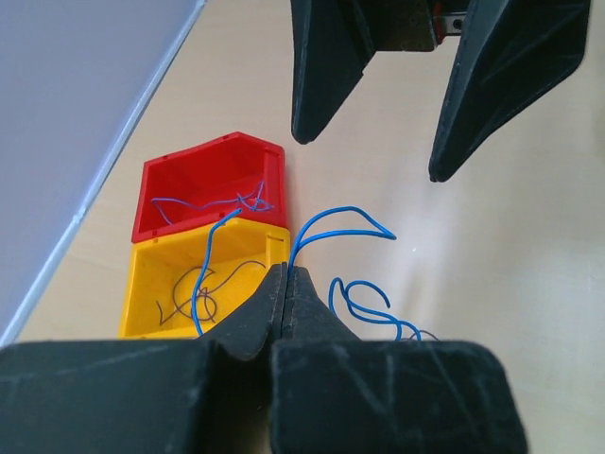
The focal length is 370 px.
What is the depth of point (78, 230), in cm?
59.7
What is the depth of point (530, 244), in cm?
35.9
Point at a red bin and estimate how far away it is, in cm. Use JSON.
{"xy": [192, 186], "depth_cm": 52.0}
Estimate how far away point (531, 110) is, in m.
0.418
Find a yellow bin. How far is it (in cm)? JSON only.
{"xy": [166, 262], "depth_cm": 45.7}
